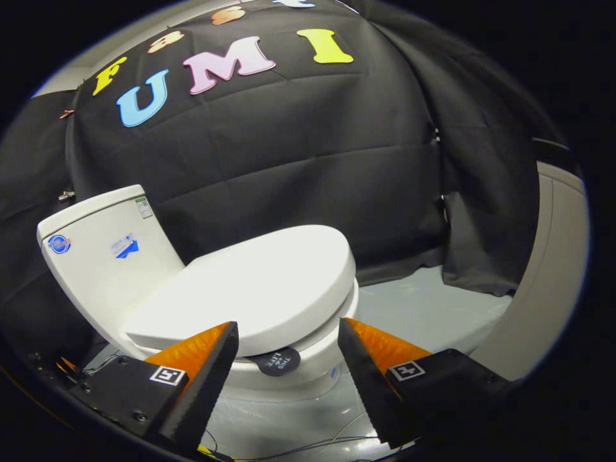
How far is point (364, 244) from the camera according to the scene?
33.96 inches

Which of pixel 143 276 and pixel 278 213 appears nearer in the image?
pixel 143 276

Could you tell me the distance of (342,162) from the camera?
2.360ft

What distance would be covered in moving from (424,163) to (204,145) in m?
0.890

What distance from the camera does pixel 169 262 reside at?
529 millimetres

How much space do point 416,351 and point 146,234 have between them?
0.664 m

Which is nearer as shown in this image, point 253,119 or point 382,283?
point 253,119

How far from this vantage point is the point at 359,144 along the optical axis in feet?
2.271

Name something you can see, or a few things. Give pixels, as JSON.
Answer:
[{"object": "white tank", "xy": [105, 260]}, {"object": "round dark sticker", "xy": [278, 361]}, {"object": "bowl", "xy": [307, 368]}, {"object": "pale wall panel", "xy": [551, 269]}]

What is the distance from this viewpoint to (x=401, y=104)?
24.53 inches

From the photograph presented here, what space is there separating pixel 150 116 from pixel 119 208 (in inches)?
21.62

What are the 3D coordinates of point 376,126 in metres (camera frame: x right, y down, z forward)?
(0.275, -0.456, 0.665)

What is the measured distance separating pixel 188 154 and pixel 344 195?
632 mm

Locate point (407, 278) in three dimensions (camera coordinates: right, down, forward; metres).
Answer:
(0.493, 0.264, 0.909)

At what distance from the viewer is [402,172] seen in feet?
2.443

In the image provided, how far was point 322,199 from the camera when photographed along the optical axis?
77.1 centimetres

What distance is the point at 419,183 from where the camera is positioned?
76.7cm

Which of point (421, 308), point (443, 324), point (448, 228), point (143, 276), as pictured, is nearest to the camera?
point (143, 276)
